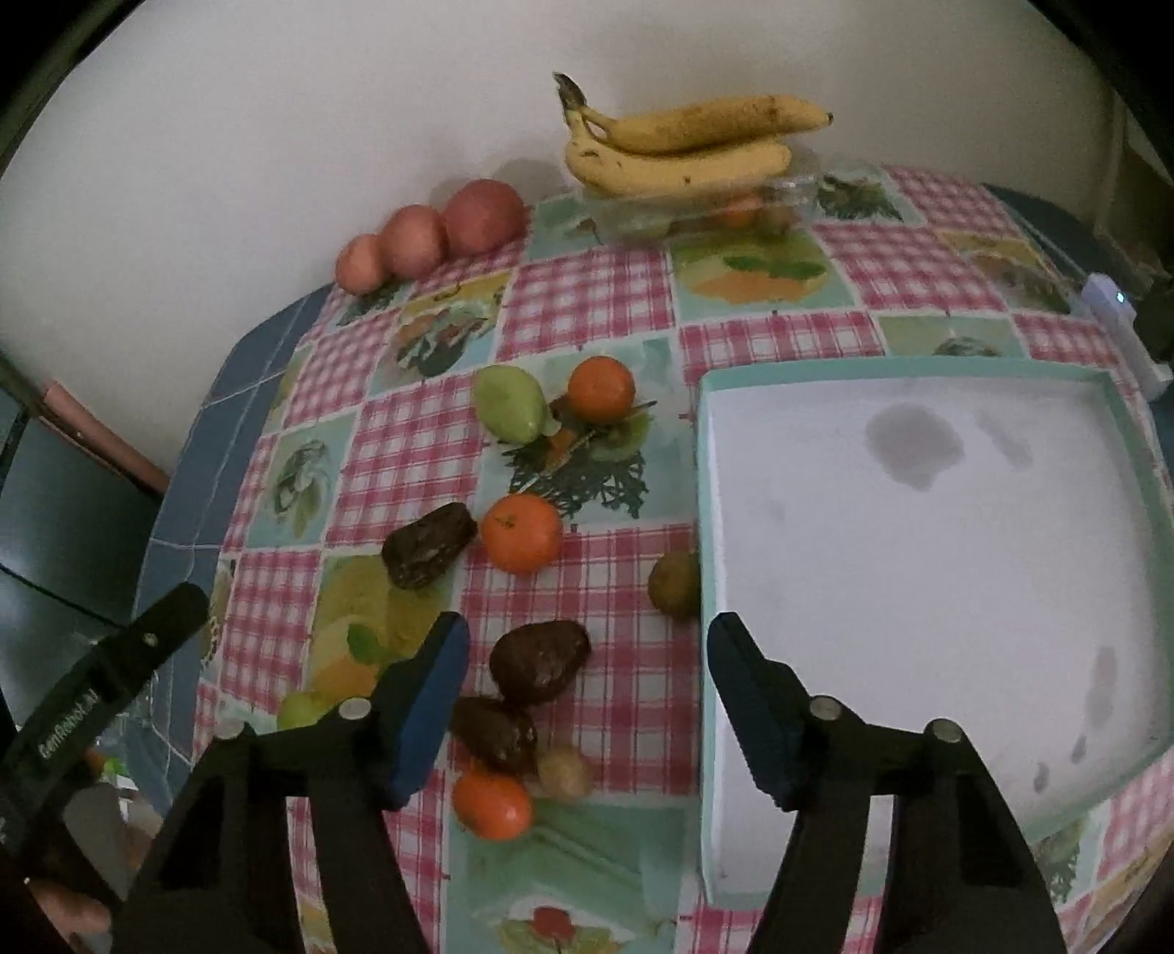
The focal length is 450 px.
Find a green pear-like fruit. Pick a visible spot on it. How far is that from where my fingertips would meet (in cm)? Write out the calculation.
Where the fingertips would meet: at (588, 628), depth ≈ 12.9 cm
Green pear-like fruit: at (507, 395), depth ≈ 23.8 cm
Forward = object depth − fingertip depth = 23.8 − 12.9 = 10.9 cm
Right of the fingertips ≈ -4.3 cm
Down from the fingertips ≈ -9.5 cm
Total distance = √(forward² + right² + down²) = √(10.9² + (-4.3)² + (-9.5)²) = 15.1 cm
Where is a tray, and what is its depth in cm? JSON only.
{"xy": [952, 538], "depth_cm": 16.1}
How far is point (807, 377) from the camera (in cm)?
19.8
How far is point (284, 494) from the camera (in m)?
0.325
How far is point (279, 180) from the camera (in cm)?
35.2
